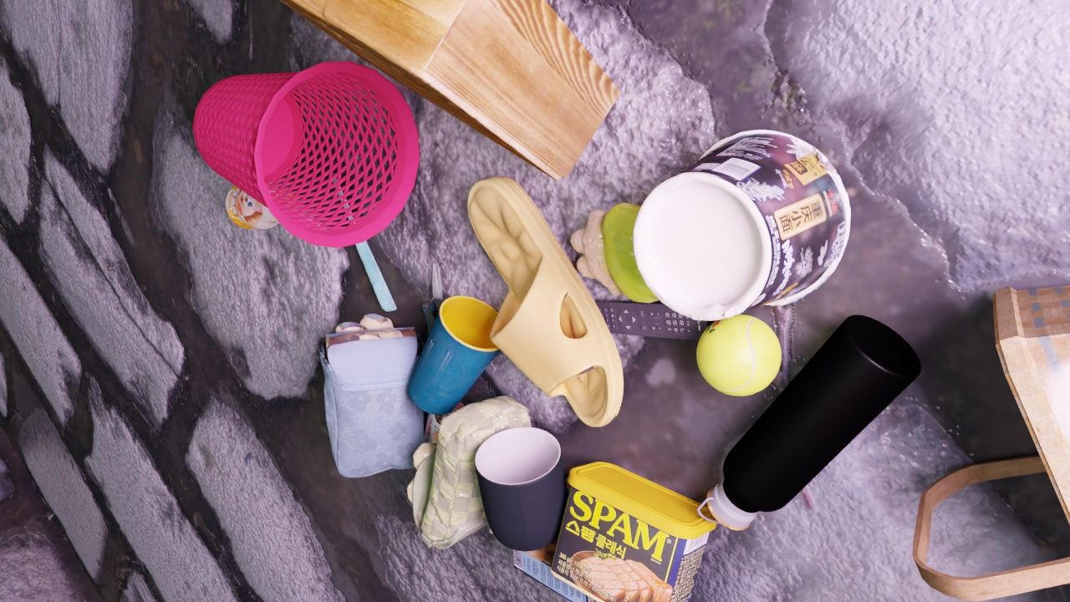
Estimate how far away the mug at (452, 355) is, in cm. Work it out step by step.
Opposite edges: (480, 300), (431, 414)
Physical span across the line of sight ≈ 13.4 cm
Span in pixels = √((480 - 431)² + (414 - 300)²) = 124 px
Focal length ≈ 770 px
Depth = focal length × physical span / span in pixels = 770 × 13.4 / 124 = 83.2 cm
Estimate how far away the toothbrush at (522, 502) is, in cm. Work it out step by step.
Opposite edges: (479, 492), (565, 492)
Physical span across the line of sight ≈ 9.7 cm
Span in pixels = 565 - 479 = 86 px
Depth = focal length × physical span / span in pixels = 770 × 9.7 / 86 = 86.8 cm
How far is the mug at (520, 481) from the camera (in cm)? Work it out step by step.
Opposite edges: (520, 427), (520, 550)
Physical span across the line of sight ≈ 12.5 cm
Span in pixels = 550 - 427 = 123 px
Depth = focal length × physical span / span in pixels = 770 × 12.5 / 123 = 78.3 cm
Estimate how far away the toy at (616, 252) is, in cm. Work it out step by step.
Opposite edges: (622, 202), (642, 303)
Physical span across the line of sight ≈ 8.9 cm
Span in pixels = √((642 - 622)² + (303 - 202)²) = 103 px
Depth = focal length × physical span / span in pixels = 770 × 8.9 / 103 = 66.5 cm
